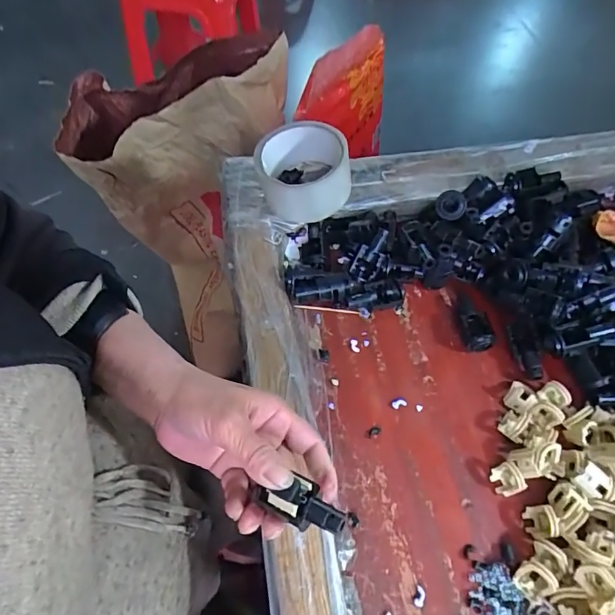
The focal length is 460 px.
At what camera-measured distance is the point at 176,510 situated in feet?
1.134

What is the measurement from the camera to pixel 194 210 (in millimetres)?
911

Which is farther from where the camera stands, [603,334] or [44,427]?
[603,334]

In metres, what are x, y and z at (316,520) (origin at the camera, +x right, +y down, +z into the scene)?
(0.005, 0.119, 0.256)

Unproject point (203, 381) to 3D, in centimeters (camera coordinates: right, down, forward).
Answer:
(-6.6, 4.7, 28.9)

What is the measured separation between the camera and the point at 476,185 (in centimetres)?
45.1

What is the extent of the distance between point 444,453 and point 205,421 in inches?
7.89

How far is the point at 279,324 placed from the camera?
1.275 ft

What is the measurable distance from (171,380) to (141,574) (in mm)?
127

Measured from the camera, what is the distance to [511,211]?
0.442m

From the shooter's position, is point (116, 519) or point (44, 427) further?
point (116, 519)

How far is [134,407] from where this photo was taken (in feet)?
1.001

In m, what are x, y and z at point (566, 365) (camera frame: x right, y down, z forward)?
(0.222, 0.050, 0.392)

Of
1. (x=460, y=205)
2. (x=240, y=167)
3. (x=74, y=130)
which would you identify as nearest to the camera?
(x=460, y=205)

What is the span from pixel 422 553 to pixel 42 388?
274 mm

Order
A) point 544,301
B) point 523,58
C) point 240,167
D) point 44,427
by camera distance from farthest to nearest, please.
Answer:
point 523,58 > point 240,167 > point 544,301 > point 44,427

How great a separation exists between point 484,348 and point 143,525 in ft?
0.999

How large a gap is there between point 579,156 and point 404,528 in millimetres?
433

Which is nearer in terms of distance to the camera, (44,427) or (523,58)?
(44,427)

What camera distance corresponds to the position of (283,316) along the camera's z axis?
39.6 centimetres

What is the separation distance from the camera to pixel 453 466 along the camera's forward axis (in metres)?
0.359

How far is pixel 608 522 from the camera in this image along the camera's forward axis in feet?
1.110

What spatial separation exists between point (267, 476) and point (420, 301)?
24.7 centimetres
